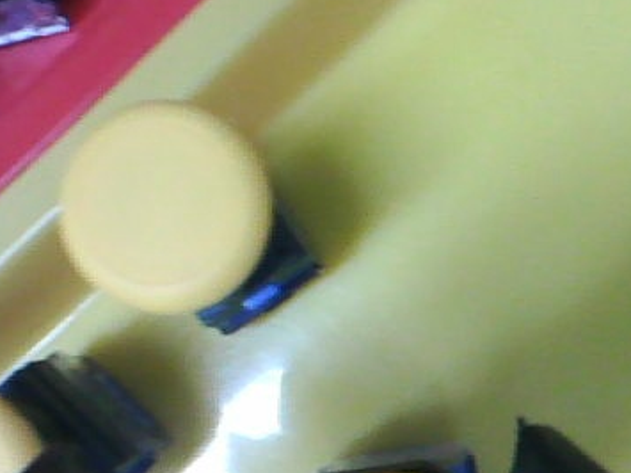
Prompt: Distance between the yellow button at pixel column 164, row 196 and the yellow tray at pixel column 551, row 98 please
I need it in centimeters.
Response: 11.1 centimeters

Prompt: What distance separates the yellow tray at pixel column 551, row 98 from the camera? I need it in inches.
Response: 8.5 inches

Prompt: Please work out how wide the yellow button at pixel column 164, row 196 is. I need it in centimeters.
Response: 3.7 centimeters

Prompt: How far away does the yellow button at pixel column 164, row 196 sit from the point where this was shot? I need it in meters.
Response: 0.153 meters

